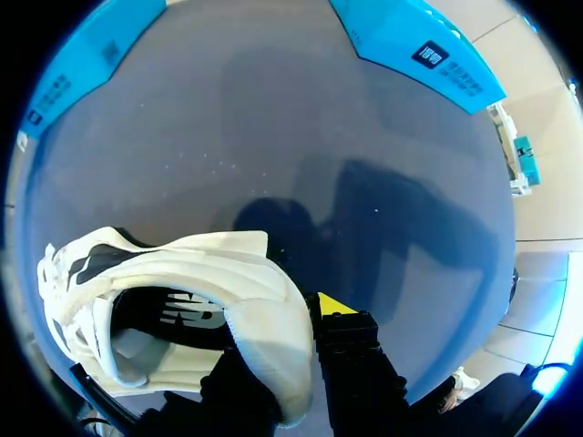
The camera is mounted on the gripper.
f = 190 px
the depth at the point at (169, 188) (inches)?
about 5.6 in
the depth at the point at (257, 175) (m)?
about 0.164 m
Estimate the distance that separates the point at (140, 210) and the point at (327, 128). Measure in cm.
about 20.6 cm
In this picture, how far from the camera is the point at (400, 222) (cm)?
about 20.0 cm
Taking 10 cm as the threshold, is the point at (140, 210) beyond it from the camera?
yes
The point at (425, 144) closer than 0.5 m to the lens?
yes
